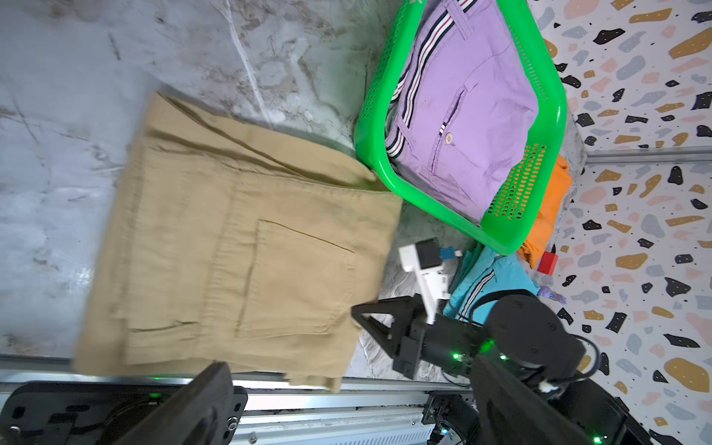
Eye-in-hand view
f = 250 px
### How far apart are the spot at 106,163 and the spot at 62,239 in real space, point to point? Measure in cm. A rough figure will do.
7 centimeters

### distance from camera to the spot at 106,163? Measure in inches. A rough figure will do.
8 inches

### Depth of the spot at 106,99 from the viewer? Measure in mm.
203 millimeters

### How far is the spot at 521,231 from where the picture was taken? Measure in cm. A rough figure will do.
42 centimeters

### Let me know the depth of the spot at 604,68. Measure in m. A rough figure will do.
0.54 meters

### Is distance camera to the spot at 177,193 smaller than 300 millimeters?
Yep

